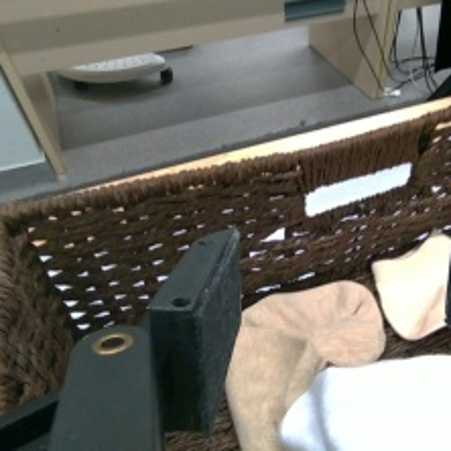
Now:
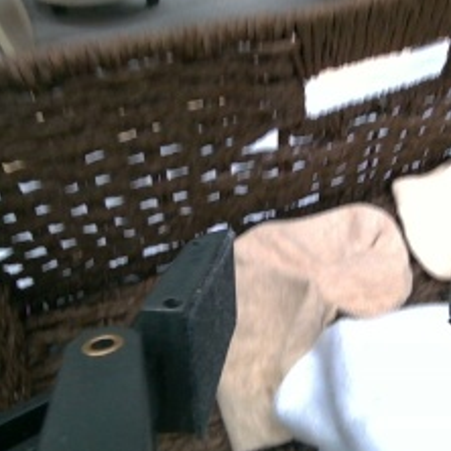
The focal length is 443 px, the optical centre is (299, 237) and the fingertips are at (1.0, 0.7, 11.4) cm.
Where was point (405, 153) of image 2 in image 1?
[381, 241]
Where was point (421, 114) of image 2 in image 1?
[392, 214]
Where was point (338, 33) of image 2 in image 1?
[329, 164]
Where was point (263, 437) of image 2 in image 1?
out of view
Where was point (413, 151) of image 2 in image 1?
[388, 239]
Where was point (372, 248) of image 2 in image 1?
[355, 315]
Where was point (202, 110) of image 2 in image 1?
[232, 215]
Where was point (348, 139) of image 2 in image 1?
[337, 232]
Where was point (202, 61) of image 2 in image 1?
[235, 185]
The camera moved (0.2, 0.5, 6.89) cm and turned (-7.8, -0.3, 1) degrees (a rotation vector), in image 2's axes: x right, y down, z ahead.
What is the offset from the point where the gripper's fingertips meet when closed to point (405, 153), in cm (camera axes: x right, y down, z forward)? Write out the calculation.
Match in image 1: (381, 241)
Lens distortion: small
With the camera's turn undone = (381, 241) rotated by (7.8, 0.3, -1) degrees = (384, 179)
Shift in y = 179 - 153 = 26 px
Pixels from centre = 179 - 237 = -58 px
Depth = (focal length · move down - pixels from centre · move ahead) / shift = (443 · 0.5 - (-58) · 6.89) / 26 = (221.5 - (-399.62)) / 26 = 621.12 / 26 = 23.9 cm
Right of the camera = (x - centre x) · depth / focal length = (405 - 299) · 23.9 / 443 = 5.7 cm
Down from the camera = (y - centre y) · depth / focal length = (153 - 237) · 23.9 / 443 = -4.5 cm
Offset = (right, down, depth) - fingertips = (5.7, -4.5, 23.9) - (1.0, 0.7, 11.4) = (4.7, -5.2, 12.5) cm
Between the fingers? no
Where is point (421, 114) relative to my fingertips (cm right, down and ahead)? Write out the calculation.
Match in image 1: (392, 214)
Lens distortion: small
With the camera's turn undone = (392, 214) rotated by (7.8, 0.3, -1) degrees = (395, 151)
Shift in y = 151 - 114 = 37 px
Pixels from centre = 151 - 237 = -86 px
Depth = (focal length · move down - pixels from centre · move ahead) / shift = (443 · 0.5 - (-86) · 6.89) / 37 = (221.5 - (-592.54)) / 37 = 814.04 / 37 = 22.0 cm
Right of the camera = (x - centre x) · depth / focal length = (421 - 299) · 22.0 / 443 = 6.1 cm
Down from the camera = (y - centre y) · depth / focal length = (114 - 237) · 22.0 / 443 = -6.1 cm
Offset = (right, down, depth) - fingertips = (6.1, -6.1, 22.0) - (1.0, 0.7, 11.4) = (5.1, -6.8, 10.6) cm
Between the fingers? no
